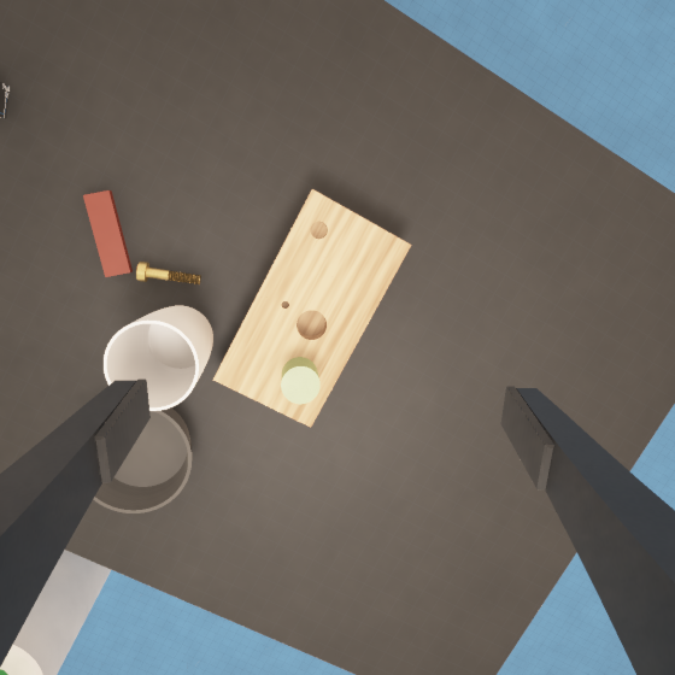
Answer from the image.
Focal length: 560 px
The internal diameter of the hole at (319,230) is 12 millimeters.
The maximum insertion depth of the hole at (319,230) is 7 millimeters.
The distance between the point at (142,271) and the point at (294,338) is 127 millimeters.
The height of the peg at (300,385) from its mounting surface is 30 millimeters.
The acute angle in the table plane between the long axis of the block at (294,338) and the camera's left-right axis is 62 degrees.
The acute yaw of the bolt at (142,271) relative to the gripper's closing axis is 8 degrees.
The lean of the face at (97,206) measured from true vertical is 90 degrees.
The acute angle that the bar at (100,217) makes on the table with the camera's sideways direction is 79 degrees.
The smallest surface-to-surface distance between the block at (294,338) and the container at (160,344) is 9 millimeters.
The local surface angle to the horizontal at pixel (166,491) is 78 degrees.
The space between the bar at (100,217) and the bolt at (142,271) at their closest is 6 millimeters.
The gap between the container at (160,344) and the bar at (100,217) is 36 millimeters.
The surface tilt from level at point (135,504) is 79 degrees.
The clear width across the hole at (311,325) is 22 millimeters.
